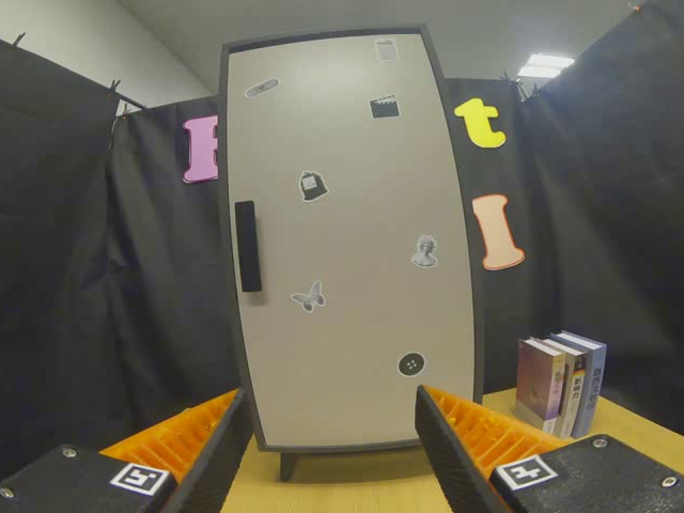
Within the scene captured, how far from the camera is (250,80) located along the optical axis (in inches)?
17.27

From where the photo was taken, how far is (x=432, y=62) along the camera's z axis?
1.431 feet

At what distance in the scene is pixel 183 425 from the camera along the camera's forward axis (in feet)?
0.336

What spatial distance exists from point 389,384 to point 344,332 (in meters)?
0.101

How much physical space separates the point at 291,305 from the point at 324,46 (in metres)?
0.435

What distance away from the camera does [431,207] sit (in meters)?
0.434

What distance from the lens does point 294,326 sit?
0.432 m

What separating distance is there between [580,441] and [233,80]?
0.567 metres

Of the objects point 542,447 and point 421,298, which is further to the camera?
point 421,298

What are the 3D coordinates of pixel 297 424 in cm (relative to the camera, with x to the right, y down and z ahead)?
(-6.0, 26.6, 42.8)

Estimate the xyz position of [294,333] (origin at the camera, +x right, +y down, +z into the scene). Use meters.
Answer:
(-0.060, 0.113, 0.432)

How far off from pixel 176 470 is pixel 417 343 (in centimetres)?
38.2

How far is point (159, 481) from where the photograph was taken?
0.206ft

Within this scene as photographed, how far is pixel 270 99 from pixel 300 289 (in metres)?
0.301

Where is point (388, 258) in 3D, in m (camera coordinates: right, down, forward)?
(0.058, 0.003, 0.434)

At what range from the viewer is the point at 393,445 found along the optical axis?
42.5 cm

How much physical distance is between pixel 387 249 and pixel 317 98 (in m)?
0.255

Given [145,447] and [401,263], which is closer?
[145,447]

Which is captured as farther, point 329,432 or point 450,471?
point 329,432

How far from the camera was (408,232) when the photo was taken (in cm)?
43.4

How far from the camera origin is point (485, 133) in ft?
3.363
